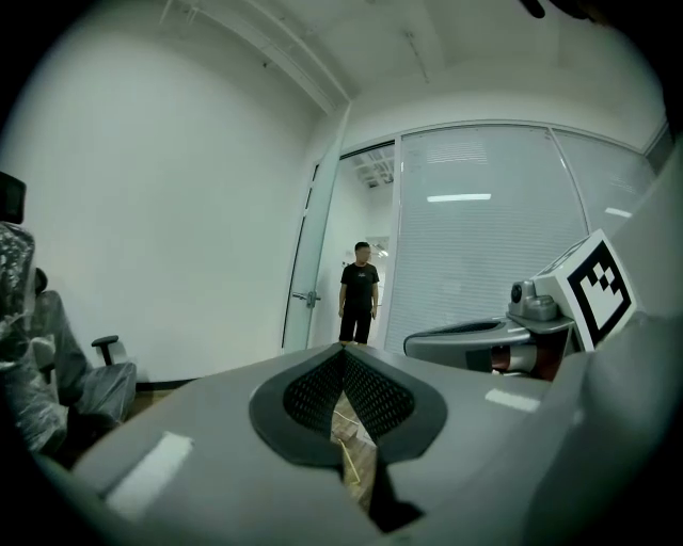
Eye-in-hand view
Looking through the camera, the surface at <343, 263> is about 2.19 meters away.
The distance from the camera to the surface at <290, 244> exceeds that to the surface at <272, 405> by 1.41 meters.
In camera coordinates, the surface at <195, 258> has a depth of 0.85 meters.
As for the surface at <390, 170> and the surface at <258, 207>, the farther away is the surface at <390, 170>.
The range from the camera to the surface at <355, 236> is 2.38 meters.
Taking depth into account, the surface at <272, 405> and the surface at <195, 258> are 1.25 meters apart.
